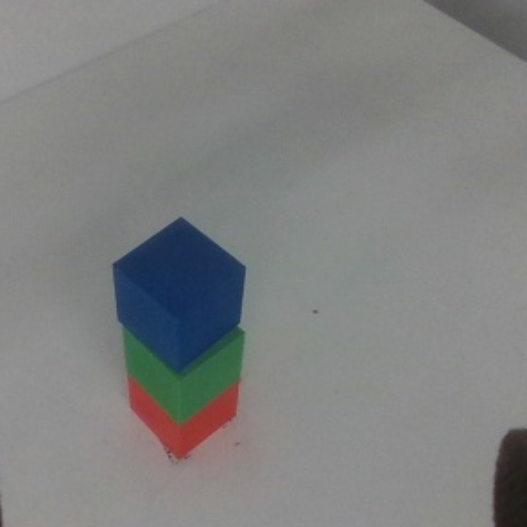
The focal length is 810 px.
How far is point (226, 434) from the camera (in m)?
0.526
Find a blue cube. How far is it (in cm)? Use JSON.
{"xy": [178, 278], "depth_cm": 41.0}
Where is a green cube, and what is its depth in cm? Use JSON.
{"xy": [187, 389], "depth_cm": 44.9}
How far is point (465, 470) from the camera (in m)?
0.512
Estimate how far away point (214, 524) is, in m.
0.491
